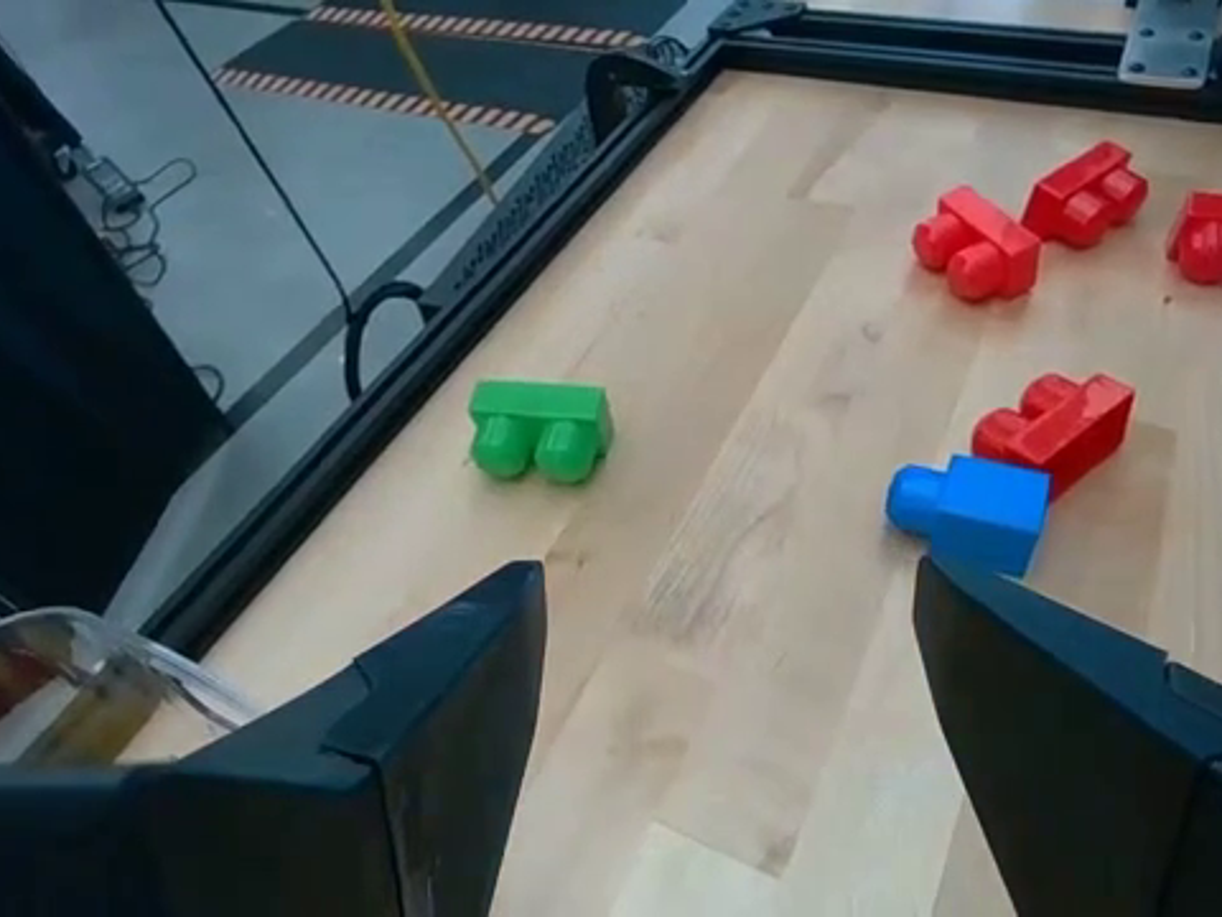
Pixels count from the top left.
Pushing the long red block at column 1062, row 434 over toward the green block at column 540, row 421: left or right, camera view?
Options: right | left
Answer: left
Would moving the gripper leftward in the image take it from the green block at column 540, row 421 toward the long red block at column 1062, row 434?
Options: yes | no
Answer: no
